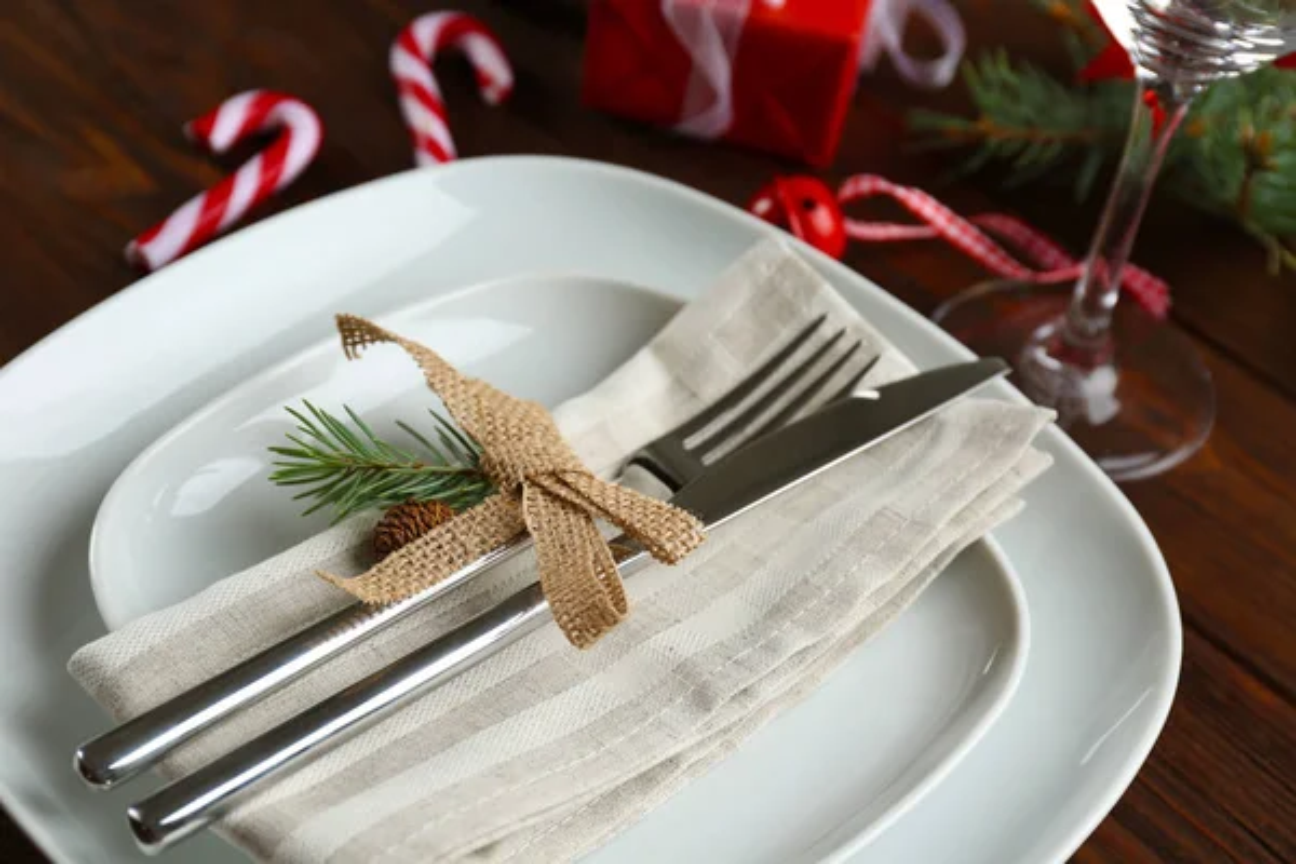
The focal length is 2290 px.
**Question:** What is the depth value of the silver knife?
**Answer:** 0.453 meters.

